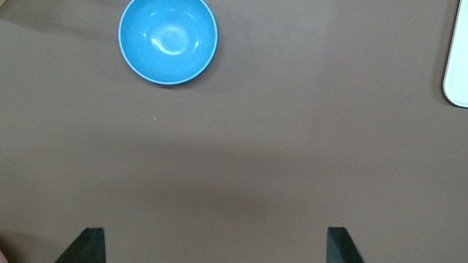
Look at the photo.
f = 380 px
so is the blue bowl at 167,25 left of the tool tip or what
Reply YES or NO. YES
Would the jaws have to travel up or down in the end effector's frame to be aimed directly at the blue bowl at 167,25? Up
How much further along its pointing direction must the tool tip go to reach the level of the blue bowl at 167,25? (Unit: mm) Approx. 400 mm
